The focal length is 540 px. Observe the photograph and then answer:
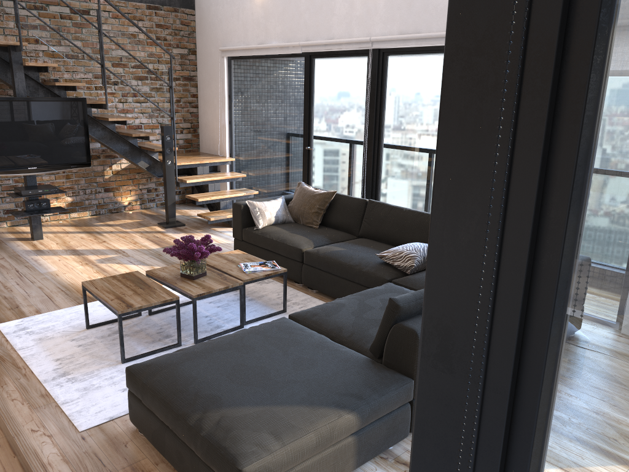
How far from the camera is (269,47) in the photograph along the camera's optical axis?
6335mm

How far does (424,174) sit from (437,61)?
3.35 ft

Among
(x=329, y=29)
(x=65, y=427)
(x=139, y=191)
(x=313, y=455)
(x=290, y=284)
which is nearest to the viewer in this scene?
(x=313, y=455)

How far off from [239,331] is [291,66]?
4101mm

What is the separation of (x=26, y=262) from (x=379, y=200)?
3519 millimetres

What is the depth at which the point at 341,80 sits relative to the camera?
5.74 meters

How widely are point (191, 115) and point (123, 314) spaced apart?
16.5 feet

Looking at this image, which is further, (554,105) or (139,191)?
(139,191)

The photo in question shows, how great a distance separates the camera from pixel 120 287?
3634 mm

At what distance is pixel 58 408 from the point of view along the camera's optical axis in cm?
289

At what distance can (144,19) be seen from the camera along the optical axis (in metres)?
7.00

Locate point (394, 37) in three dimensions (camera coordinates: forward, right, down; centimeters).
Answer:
(499, 73, -189)

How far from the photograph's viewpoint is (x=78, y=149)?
590 centimetres

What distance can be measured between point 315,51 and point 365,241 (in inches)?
91.7

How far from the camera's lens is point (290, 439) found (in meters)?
2.13

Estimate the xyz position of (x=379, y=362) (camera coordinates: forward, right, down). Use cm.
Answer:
(278, 33, 61)

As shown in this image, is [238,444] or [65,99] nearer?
[238,444]

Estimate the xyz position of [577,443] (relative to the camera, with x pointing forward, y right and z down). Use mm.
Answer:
(637, 307, 233)

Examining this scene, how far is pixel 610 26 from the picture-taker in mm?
536

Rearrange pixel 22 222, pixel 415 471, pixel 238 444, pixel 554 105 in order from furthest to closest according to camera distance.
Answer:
pixel 22 222 > pixel 238 444 > pixel 415 471 > pixel 554 105

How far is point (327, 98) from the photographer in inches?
234

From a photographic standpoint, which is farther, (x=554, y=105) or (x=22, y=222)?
(x=22, y=222)

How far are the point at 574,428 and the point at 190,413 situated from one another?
188 cm
